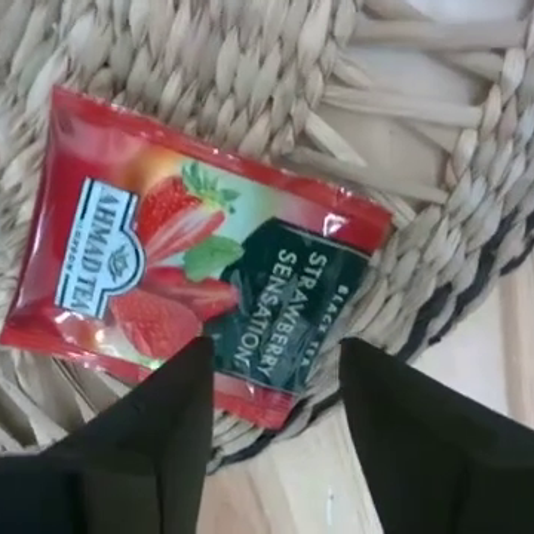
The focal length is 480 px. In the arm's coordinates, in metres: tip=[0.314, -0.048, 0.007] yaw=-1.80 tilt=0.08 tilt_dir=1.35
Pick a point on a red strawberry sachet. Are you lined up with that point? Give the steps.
Red strawberry sachet: at (186, 289)
Spot straight below the gripper: (278, 337)
Error right in the picture ≈ -0.021 m
Error up in the picture ≈ 0.012 m
Picture right, in the arm's axes = (cos(yaw), sin(yaw)) = (cos(-1.80), sin(-1.80)) = (-0.227, -0.974)
Picture up, in the arm's axes = (-sin(yaw), cos(yaw)) = (0.974, -0.227)
Move = error right · picture right + error up · picture up = -0.021 · (-0.227, -0.974) + 0.012 · (0.974, -0.227) = (0.016, 0.018) m
New position = tip + move = (0.314, -0.048) + (0.016, 0.018) = (0.330, -0.030) m
Distance to move = √(0.016² + 0.018²) = 0.024 m
Lined up (within 0.02 m)? 0.024 ≥ 0.02, so no
